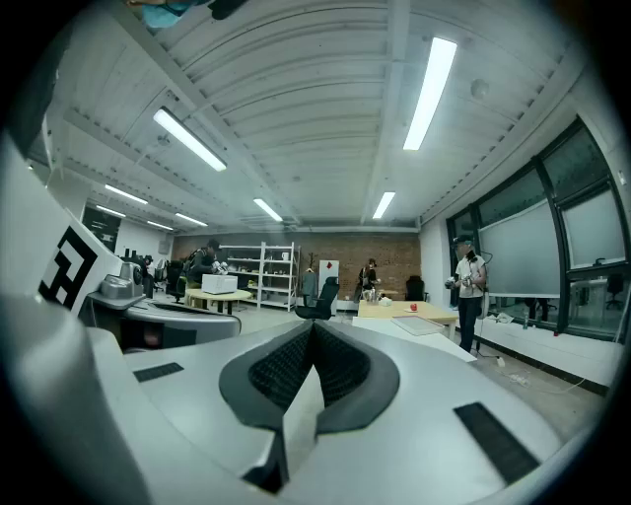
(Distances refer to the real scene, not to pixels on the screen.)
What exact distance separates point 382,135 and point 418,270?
156.29 inches

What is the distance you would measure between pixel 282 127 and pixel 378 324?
2320mm

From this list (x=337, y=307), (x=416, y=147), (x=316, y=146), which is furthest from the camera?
(x=337, y=307)

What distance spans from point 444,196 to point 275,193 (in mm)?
3706

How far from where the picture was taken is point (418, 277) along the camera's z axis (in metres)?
3.80

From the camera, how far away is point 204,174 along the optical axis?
2.33 meters

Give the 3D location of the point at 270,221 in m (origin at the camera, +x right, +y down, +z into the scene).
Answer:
(-1.362, -0.816, 4.475)

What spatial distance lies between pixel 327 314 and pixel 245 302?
10.655 ft

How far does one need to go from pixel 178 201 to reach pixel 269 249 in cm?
313.7

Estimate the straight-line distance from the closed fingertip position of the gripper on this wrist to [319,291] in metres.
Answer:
3.94

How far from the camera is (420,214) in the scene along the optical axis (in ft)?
12.13

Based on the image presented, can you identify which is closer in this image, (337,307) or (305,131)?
(305,131)

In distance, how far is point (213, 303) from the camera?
3621 millimetres

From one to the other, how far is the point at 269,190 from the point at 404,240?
4.01 m

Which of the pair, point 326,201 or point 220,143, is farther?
point 326,201

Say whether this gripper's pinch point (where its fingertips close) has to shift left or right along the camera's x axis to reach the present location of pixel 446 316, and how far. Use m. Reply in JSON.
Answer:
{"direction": "right", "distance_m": 1.262}

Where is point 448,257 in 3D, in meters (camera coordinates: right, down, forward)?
(3.190, 0.244, 2.861)

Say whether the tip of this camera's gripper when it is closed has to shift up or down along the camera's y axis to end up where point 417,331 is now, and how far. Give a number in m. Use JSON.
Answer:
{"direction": "down", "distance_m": 0.478}

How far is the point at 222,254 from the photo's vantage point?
12.457ft

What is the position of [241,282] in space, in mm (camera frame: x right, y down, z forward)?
(-2088, 990, 3926)

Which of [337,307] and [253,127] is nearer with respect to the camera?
[253,127]

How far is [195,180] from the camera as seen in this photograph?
2517 mm

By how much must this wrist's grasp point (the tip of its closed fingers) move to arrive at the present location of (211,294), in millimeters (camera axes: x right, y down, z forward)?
(-1390, 580, 1631)

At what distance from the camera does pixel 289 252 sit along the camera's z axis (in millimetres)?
4630

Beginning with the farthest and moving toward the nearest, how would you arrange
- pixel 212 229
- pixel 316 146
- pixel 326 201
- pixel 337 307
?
pixel 212 229 → pixel 337 307 → pixel 326 201 → pixel 316 146

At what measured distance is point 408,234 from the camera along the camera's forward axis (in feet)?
13.70

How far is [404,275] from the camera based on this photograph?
3981 mm
